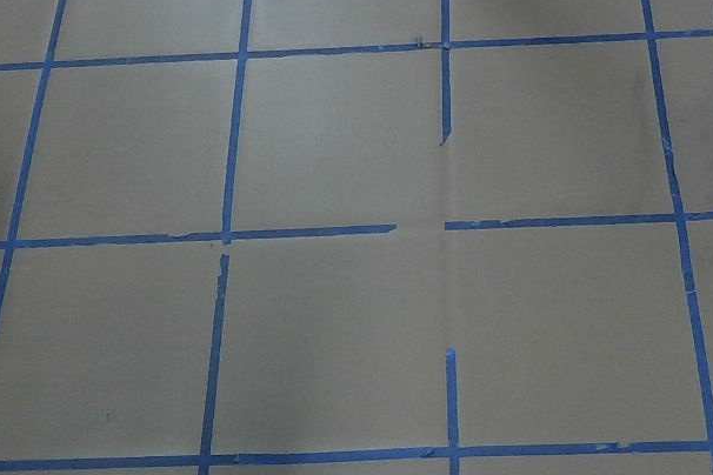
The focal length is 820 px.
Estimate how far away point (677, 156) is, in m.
0.903
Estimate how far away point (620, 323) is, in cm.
83.1
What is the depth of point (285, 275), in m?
0.872
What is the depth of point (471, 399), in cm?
80.4
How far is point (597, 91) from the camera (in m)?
0.946
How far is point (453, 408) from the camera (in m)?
0.802
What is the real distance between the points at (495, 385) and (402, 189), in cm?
23.9
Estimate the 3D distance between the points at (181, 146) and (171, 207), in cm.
7.9
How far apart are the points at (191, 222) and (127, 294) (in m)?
0.101
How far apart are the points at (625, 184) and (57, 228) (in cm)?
62.7
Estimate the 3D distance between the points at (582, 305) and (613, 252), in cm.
6.9
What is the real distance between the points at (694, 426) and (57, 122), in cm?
78.1
